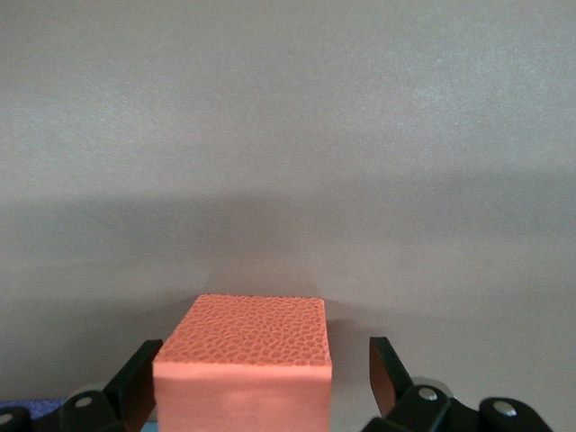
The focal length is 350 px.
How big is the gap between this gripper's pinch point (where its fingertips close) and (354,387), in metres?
0.053

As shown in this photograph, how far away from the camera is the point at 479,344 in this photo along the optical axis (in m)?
0.170

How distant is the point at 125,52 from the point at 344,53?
0.096 m

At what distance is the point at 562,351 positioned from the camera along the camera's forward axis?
17.0cm

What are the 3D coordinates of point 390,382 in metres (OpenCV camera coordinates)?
(0.034, 0.056, 0.117)

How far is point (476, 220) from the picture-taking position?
6.30 inches

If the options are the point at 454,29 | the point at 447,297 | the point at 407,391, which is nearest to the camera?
the point at 407,391

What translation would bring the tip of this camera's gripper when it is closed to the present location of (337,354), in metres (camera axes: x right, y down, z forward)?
(0.035, 0.009, 0.010)

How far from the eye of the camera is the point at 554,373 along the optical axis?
0.564 ft

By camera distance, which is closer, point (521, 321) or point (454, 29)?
point (454, 29)

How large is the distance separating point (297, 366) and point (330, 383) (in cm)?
1.2

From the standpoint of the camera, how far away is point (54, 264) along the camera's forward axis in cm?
17.0

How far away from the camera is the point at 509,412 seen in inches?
3.65

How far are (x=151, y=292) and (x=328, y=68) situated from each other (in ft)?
0.439

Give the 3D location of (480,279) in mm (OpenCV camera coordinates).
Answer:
(91, 30, 165)

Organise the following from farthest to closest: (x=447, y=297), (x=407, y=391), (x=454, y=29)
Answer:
1. (x=447, y=297)
2. (x=454, y=29)
3. (x=407, y=391)

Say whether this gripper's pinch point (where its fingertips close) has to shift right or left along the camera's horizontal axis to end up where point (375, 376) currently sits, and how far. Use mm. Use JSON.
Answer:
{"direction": "right", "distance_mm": 44}

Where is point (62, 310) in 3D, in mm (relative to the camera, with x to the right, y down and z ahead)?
(-115, 47, 174)

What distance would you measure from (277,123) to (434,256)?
0.095 m

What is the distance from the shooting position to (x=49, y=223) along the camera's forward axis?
0.547 ft

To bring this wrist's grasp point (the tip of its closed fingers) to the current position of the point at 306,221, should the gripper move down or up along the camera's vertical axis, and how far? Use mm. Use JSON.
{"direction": "up", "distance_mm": 58}

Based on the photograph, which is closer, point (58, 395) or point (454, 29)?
point (454, 29)

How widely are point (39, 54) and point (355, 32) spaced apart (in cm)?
14.0

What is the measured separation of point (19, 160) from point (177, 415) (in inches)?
5.43

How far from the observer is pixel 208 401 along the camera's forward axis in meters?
0.109

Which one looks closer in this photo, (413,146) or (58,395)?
(413,146)

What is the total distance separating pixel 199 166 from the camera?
0.522ft
